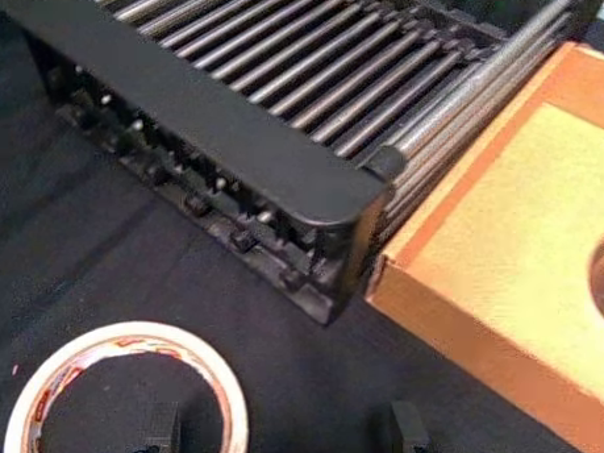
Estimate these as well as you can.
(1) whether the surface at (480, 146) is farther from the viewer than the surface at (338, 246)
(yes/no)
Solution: yes
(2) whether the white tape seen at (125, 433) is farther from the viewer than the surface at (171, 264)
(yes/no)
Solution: no
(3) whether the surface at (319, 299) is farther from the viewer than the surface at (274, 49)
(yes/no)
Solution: no
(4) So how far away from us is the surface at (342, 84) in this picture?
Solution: approximately 32.4 centimetres
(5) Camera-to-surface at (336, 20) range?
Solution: approximately 36.7 centimetres
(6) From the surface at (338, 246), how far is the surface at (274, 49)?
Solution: approximately 20.9 centimetres
